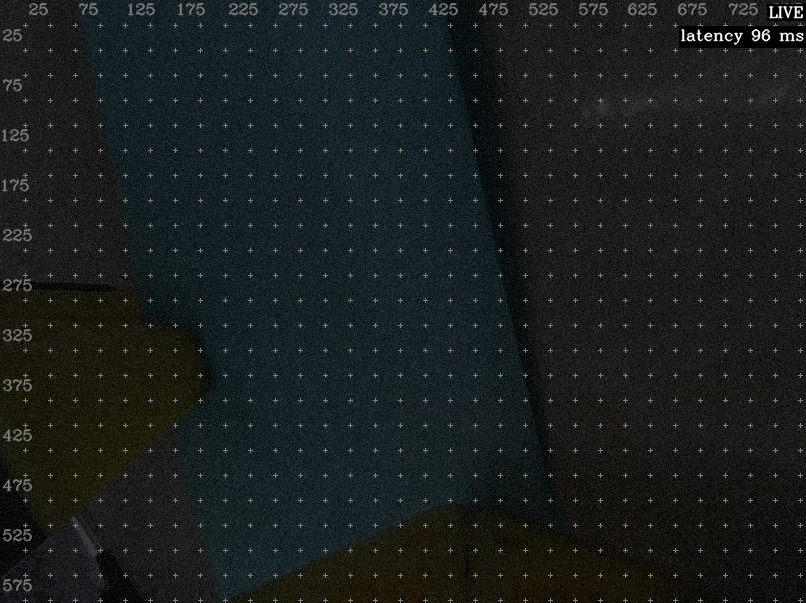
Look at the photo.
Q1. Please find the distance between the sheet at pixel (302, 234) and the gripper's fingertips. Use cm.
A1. 5.3 centimetres

